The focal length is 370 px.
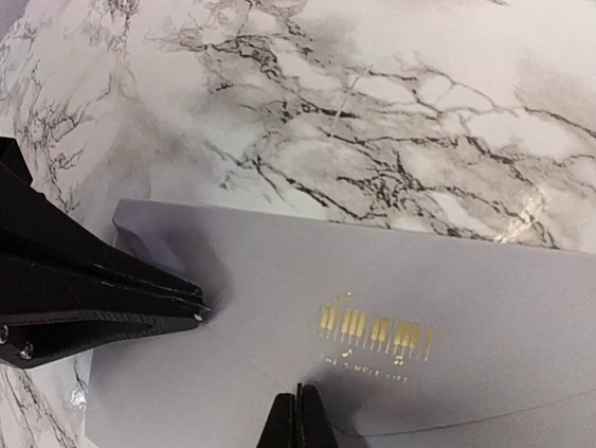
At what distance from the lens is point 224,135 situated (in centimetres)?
13.2

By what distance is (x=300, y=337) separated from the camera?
0.102 m

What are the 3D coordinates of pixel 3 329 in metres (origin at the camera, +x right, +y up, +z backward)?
(-0.084, -0.031, -0.078)

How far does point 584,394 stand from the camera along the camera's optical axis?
0.218ft

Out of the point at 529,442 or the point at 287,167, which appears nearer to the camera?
the point at 529,442

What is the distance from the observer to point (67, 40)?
0.224 metres

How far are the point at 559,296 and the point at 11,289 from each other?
13.9 centimetres

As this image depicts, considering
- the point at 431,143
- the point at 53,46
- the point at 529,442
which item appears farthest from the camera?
the point at 53,46

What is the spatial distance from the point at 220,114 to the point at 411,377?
0.113m

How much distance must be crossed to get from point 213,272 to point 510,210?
9.4 centimetres

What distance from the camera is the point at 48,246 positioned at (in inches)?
3.14

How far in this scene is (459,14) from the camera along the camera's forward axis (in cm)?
10.8

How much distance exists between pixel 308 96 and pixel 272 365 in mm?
89

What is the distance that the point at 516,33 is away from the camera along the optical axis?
98 millimetres

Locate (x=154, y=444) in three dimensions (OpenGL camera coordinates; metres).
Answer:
(-0.053, -0.082, -0.112)

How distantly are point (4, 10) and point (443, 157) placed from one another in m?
0.618

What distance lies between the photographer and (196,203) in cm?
12.9

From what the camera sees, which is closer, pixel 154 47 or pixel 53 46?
pixel 154 47

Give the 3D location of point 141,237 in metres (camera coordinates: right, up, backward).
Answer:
(-0.062, -0.006, -0.136)

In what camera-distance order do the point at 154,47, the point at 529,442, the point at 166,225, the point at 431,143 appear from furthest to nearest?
the point at 154,47, the point at 166,225, the point at 431,143, the point at 529,442

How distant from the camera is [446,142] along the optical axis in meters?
0.100
